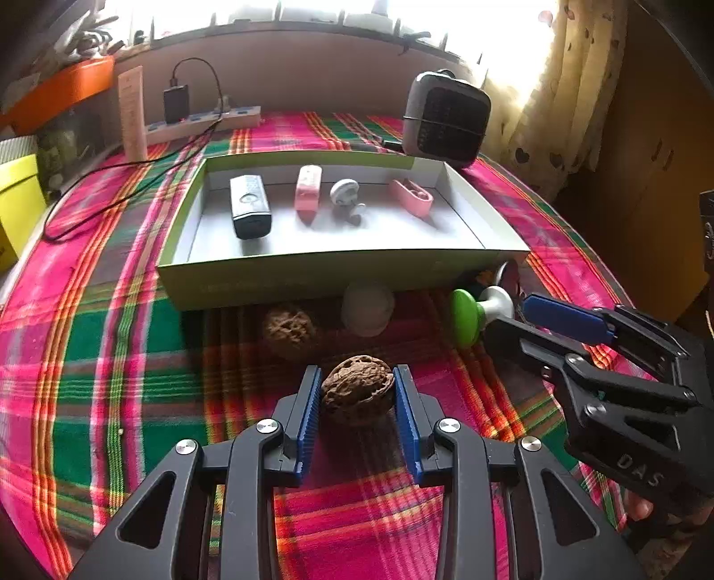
Is the spot at pixel [416, 187] nearer to the camera than the spot at pixel [347, 129], or the other way round? Tell me briefly.
The spot at pixel [416, 187], I think.
Is the spot at pixel [474, 374] farther from the camera than the spot at pixel [304, 89]?
No.
the depth at the spot at pixel [346, 333]? Tell me briefly.
0.147 m, roughly.
The spot at pixel [421, 97] and the spot at pixel [186, 200]: which is further from the camera? Tell me briefly.
The spot at pixel [421, 97], it's more distant.
